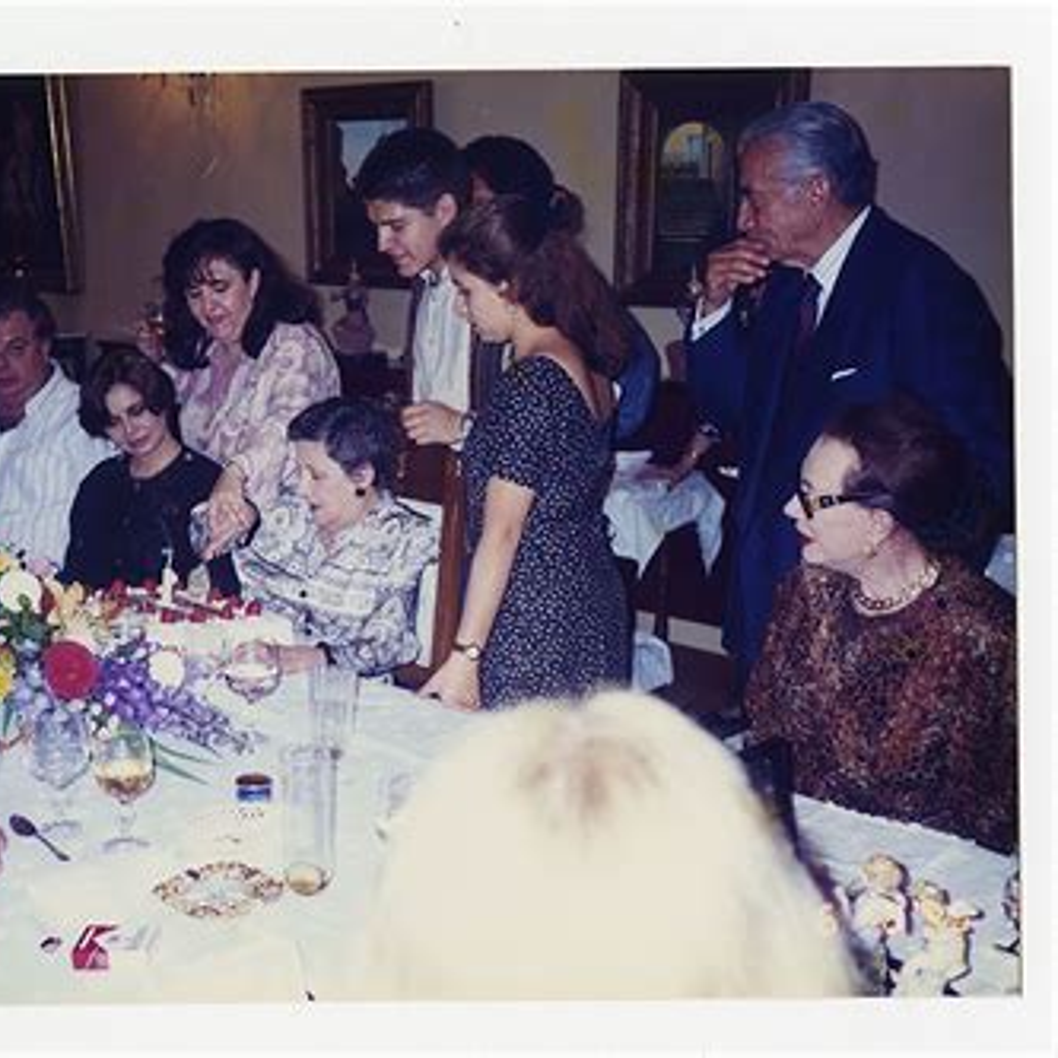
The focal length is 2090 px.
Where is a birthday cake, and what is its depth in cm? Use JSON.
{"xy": [195, 617], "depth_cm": 317.2}
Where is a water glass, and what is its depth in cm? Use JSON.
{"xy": [309, 818], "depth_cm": 270.7}
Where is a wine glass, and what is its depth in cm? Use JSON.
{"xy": [58, 764], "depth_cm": 285.9}
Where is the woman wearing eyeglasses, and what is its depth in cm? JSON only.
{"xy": [894, 633], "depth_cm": 292.1}
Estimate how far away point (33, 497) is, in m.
3.944
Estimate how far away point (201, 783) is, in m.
2.903
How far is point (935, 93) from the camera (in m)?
2.927
